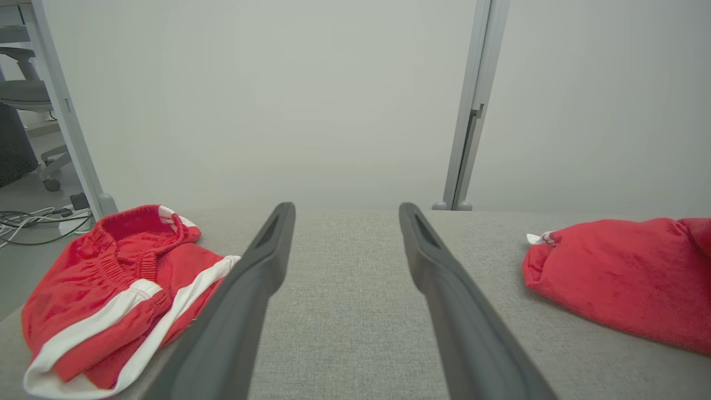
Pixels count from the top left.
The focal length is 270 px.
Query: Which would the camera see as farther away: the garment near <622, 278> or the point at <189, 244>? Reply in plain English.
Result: The point at <189, 244>, I'd say.
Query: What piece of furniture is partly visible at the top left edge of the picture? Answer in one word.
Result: Chair
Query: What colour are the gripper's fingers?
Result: Dark grey
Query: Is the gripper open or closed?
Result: It is open
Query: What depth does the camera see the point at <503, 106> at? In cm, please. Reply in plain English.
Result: It's about 63.8 centimeters away.
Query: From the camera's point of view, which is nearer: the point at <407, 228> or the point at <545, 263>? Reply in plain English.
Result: The closer one is the point at <407, 228>.
